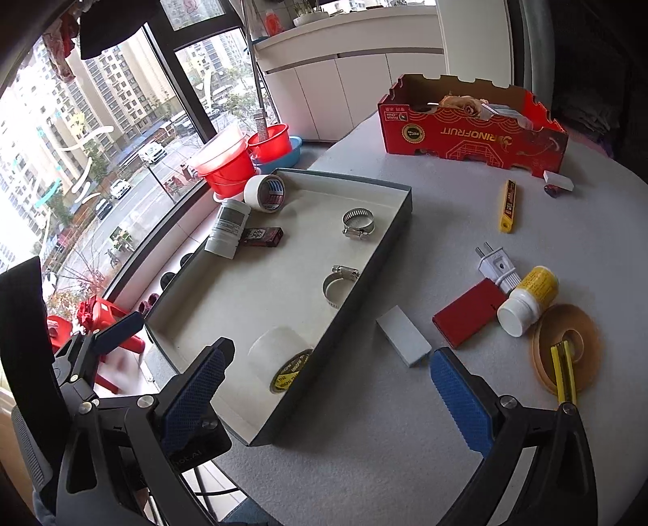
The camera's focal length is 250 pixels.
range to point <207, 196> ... 139cm
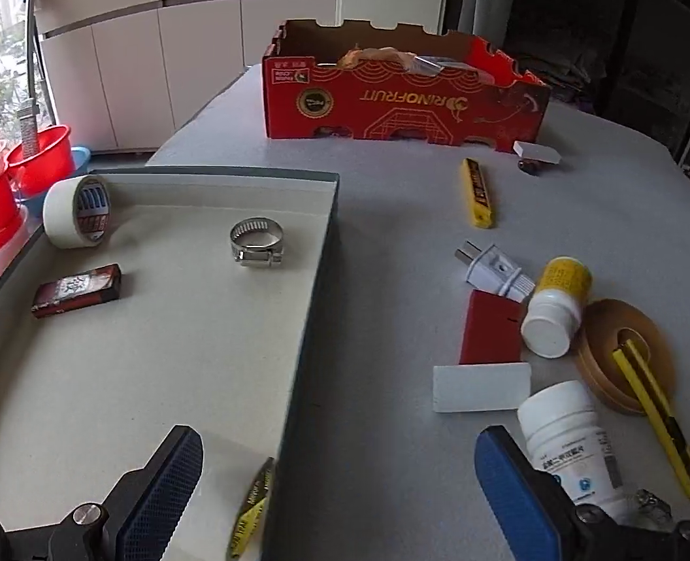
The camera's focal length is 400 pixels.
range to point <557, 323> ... 19cm
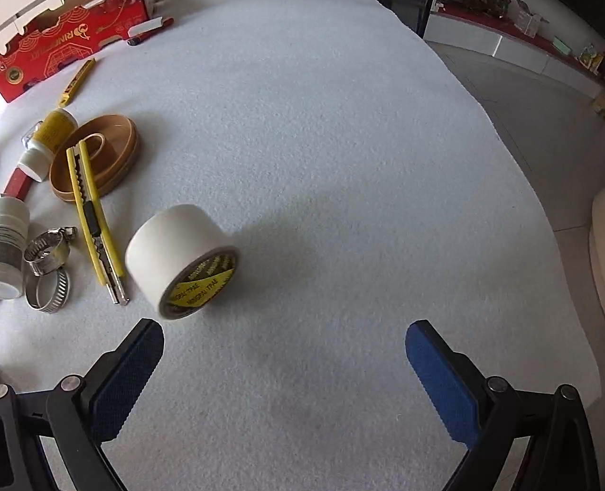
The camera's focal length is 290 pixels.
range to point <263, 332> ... 13cm
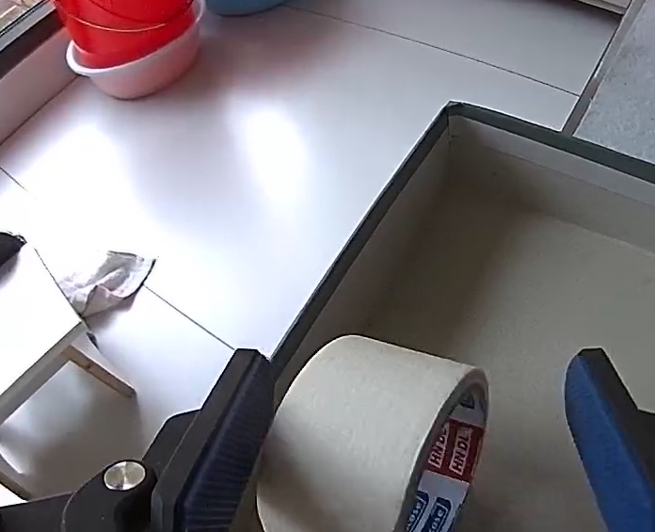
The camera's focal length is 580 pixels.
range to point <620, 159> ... 16cm
